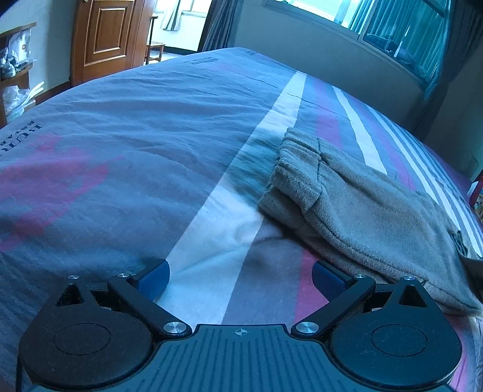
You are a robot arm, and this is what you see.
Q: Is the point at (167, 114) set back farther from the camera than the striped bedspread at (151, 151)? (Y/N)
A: Y.
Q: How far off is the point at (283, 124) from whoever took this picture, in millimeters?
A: 340 millimeters.
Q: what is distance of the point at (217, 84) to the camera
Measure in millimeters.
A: 397 millimeters.
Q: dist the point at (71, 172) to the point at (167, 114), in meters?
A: 0.151 meters.
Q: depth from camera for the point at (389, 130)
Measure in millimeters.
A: 678 millimeters.
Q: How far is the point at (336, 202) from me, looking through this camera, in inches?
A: 7.9 inches.
